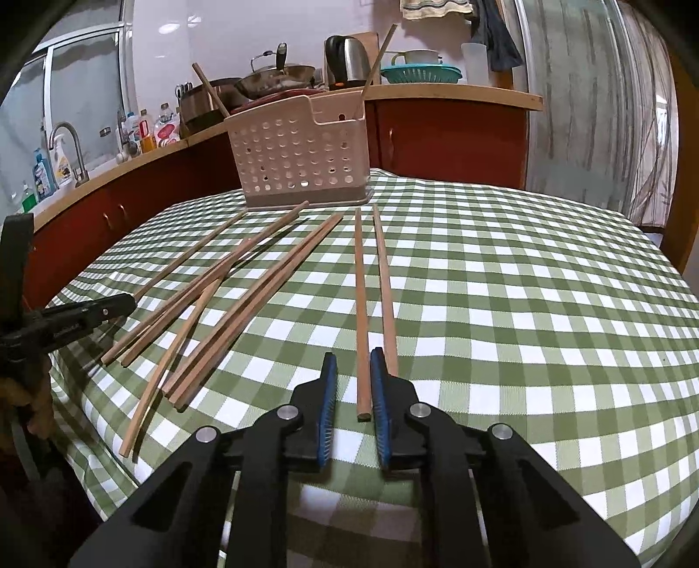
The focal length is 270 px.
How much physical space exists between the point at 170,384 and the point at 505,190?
0.44 m

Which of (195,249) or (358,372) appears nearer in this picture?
(358,372)

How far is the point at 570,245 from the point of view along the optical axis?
0.20 meters

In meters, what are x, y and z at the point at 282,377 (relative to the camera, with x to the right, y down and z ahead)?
(-0.036, 0.042, 0.130)

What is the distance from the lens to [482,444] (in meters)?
0.06

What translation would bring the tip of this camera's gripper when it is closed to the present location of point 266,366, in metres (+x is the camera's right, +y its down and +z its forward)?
(-0.047, 0.002, 0.007)

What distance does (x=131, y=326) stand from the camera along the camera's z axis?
0.18 m

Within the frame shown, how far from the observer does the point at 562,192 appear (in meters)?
1.08

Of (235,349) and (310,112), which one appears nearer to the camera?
(235,349)

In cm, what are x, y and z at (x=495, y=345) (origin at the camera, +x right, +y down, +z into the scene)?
(7.7, 2.7, 12.7)

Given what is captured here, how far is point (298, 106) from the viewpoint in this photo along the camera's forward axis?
0.24 metres

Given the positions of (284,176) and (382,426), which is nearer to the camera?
(382,426)

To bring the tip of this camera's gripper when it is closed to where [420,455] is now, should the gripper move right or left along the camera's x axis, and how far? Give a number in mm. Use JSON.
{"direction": "right", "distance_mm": 18}

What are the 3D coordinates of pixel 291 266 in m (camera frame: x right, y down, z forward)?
(-0.047, -0.022, 0.206)

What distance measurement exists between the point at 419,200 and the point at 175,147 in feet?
3.03

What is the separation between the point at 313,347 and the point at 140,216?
0.90 meters

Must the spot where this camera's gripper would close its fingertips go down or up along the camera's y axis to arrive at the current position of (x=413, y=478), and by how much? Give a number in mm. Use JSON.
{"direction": "down", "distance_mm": 33}

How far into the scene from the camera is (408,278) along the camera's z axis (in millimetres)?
185

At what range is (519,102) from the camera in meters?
0.39

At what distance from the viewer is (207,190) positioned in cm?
87.9

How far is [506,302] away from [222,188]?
989mm

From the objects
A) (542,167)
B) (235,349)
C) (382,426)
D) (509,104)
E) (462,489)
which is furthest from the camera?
(542,167)

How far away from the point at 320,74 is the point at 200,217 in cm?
104.9

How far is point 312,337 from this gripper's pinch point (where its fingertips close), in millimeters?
33

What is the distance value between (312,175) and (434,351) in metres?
0.26

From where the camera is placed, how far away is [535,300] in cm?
14.9

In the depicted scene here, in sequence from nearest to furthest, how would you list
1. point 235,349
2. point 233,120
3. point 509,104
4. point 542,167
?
point 235,349 → point 233,120 → point 509,104 → point 542,167
